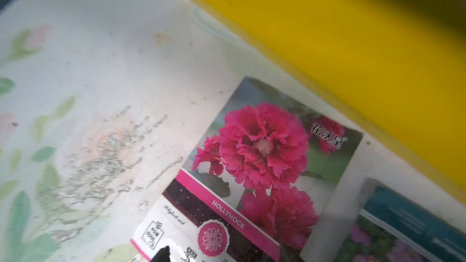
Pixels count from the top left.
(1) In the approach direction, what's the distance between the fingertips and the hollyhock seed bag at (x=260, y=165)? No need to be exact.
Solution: roughly 0.06 m
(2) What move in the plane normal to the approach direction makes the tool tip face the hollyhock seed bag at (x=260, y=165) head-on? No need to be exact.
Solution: 0.03 m right, 0.01 m up
